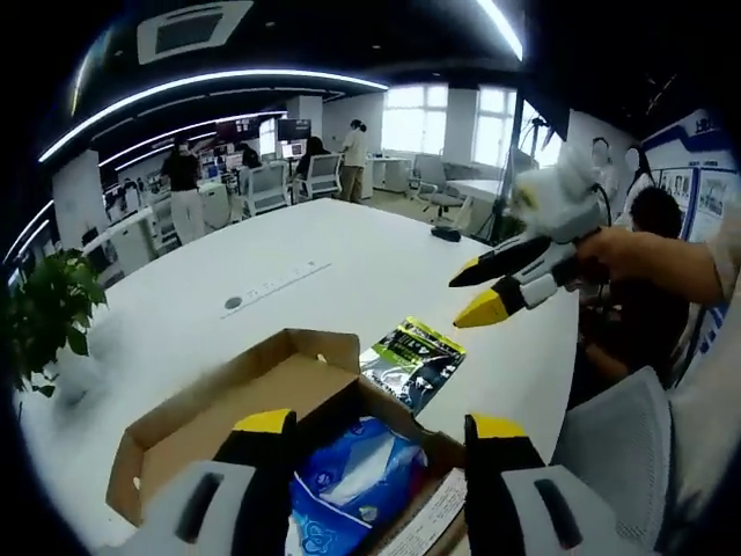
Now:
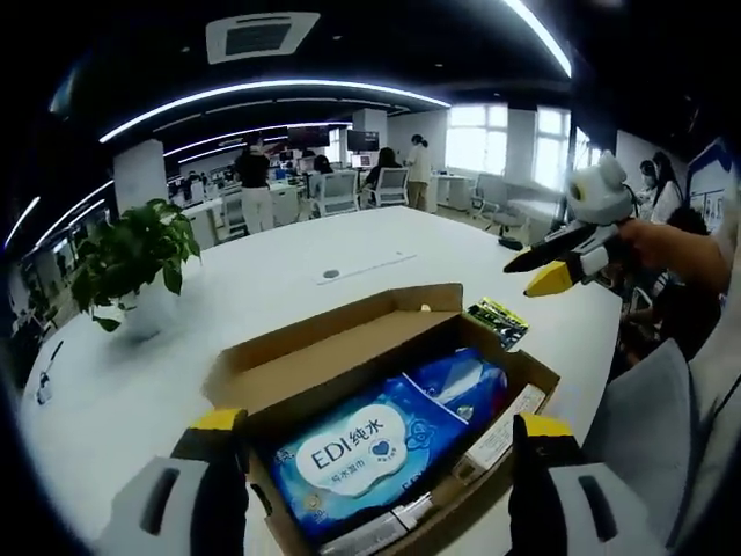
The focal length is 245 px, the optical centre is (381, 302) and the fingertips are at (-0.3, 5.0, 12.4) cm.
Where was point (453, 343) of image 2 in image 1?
[356, 410]
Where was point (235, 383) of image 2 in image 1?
[143, 467]
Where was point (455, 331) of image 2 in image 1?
[356, 397]
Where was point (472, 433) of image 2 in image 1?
[382, 531]
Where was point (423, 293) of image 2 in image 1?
[318, 340]
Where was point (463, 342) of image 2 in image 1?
[368, 409]
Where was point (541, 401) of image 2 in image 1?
[466, 496]
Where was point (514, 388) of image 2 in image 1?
[437, 469]
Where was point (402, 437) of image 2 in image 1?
[299, 540]
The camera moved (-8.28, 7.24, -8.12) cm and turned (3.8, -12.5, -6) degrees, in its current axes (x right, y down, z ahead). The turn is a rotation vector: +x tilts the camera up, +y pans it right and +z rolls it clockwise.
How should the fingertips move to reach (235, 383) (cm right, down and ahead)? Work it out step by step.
Match in image 1: (143, 467)
Lens distortion: too large to triangulate
Depth by eye ~ 25.6 cm
Right of the camera ~ -18.4 cm
Down from the camera ~ 10.3 cm
From the fingertips = (right, down, depth) - fingertips = (-18.4, 10.3, 25.6) - (-0.3, 5.0, 12.4) = (-18.1, 5.3, 13.2) cm
Between the fingers? no
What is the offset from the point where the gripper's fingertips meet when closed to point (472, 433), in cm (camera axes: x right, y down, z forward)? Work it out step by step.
Match in image 1: (382, 531)
Lens distortion: too large to triangulate
Depth by eye ~ 20.7 cm
Right of the camera ~ 9.1 cm
Down from the camera ~ 13.2 cm
From the fingertips = (right, down, depth) - fingertips = (9.1, 13.2, 20.7) - (-0.3, 5.0, 12.4) = (9.4, 8.2, 8.3) cm
Between the fingers? no
